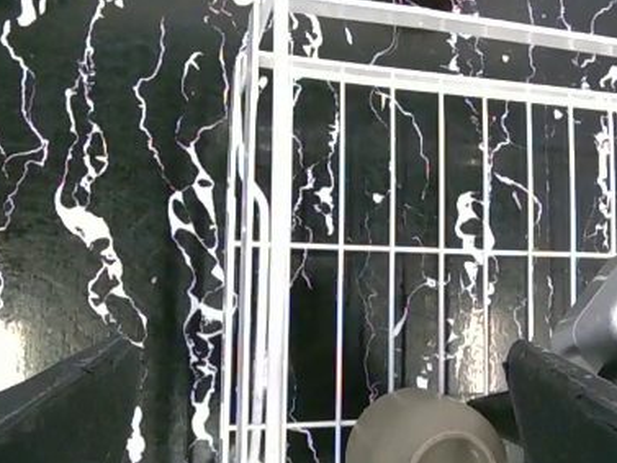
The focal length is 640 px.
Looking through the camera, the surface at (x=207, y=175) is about 34 cm away.
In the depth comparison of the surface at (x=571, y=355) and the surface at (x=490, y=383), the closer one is the surface at (x=571, y=355).
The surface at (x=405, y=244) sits 37 cm from the camera.
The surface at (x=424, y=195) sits 37 cm from the camera.
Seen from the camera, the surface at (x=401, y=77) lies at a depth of 34 cm.
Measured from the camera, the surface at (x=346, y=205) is 36 cm away.
